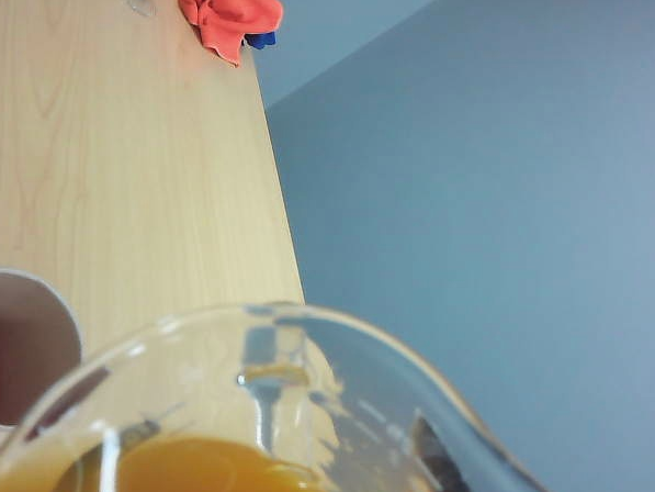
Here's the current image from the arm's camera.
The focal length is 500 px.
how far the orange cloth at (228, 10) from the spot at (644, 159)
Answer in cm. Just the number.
135

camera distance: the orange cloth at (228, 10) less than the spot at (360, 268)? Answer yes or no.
Yes

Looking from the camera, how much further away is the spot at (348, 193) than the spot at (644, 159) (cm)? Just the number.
59

